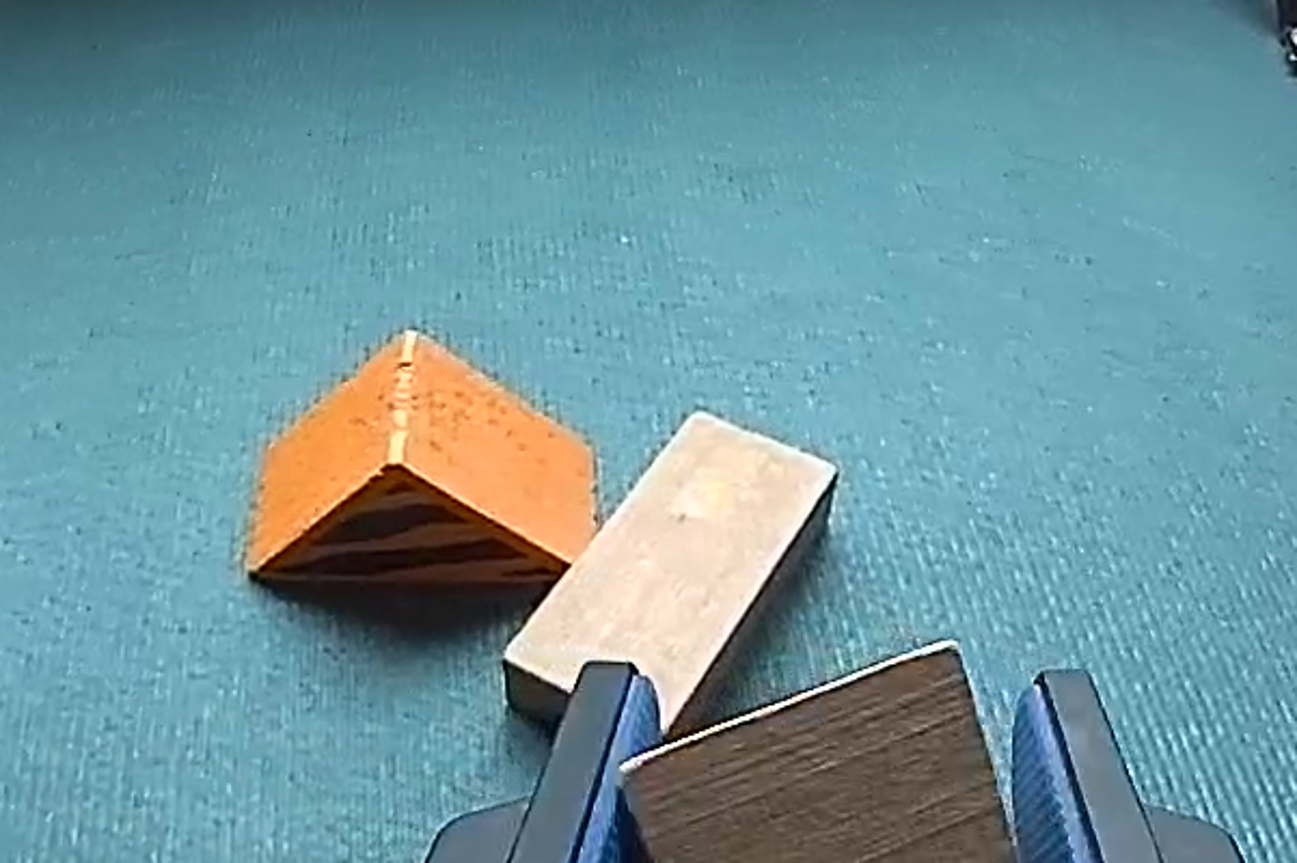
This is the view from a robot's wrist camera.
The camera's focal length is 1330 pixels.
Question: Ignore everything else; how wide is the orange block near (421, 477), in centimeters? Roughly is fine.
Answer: 4 cm

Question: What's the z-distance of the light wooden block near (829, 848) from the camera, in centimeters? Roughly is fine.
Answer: 10 cm

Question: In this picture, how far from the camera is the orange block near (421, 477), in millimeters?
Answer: 188 mm

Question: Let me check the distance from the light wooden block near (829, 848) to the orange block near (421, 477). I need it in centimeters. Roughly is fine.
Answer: 11 cm

